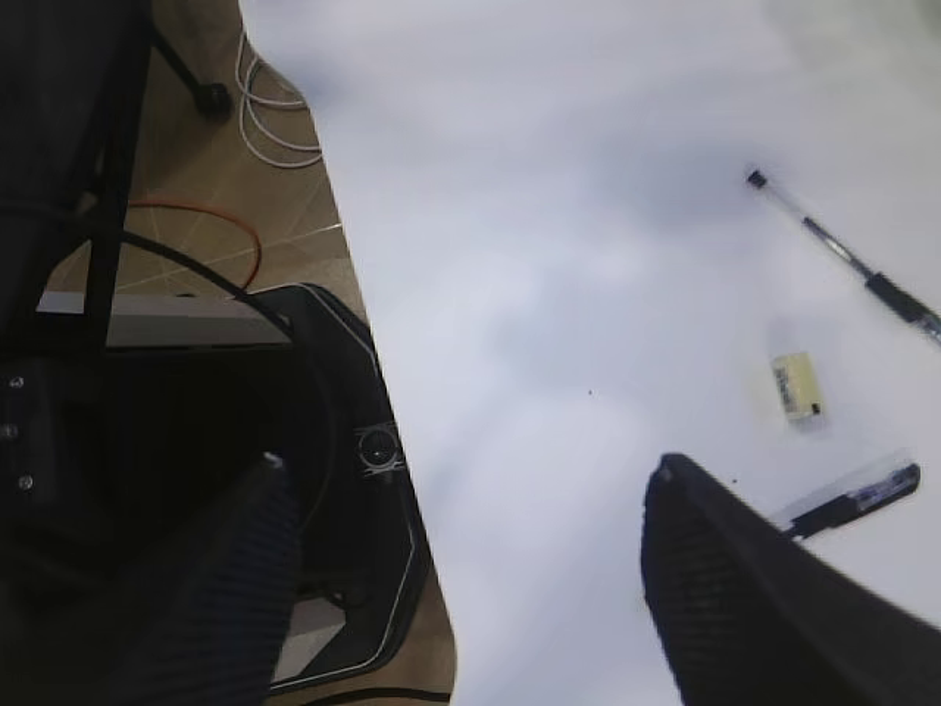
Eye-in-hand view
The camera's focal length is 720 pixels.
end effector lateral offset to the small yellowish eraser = right 17 cm
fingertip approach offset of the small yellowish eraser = 21 cm
